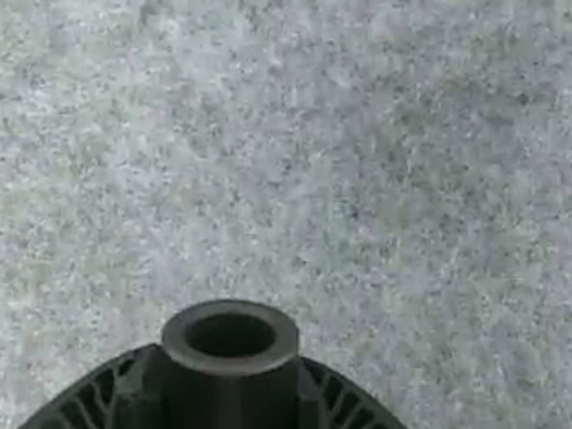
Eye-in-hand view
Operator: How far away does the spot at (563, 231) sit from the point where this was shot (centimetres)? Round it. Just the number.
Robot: 23
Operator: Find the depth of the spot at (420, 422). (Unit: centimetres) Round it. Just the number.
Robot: 22
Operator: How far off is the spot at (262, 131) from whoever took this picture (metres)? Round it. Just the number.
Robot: 0.23
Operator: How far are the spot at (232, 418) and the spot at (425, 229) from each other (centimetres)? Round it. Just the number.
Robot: 12
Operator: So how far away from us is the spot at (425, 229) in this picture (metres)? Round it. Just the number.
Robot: 0.23
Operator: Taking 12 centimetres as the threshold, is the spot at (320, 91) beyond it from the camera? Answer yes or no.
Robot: yes
